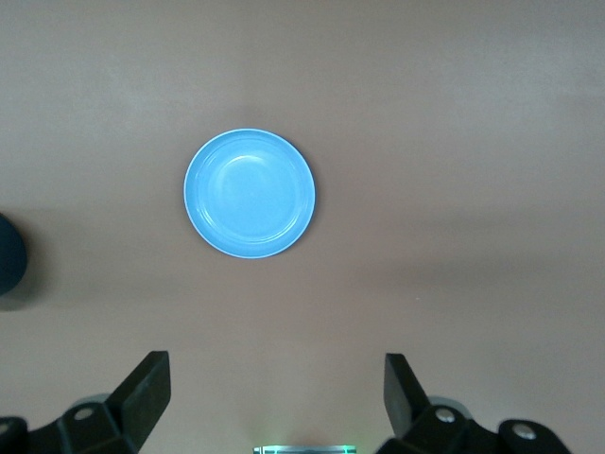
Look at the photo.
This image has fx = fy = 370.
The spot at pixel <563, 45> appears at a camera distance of 20.6 inches.
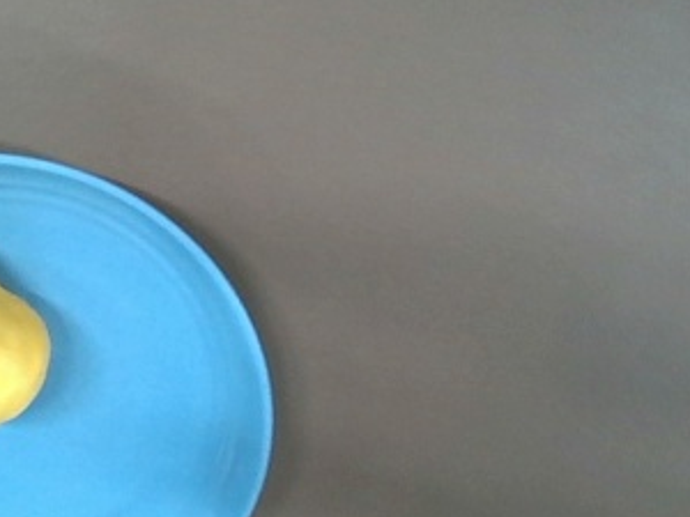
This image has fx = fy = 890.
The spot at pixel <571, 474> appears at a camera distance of 14.5 inches.
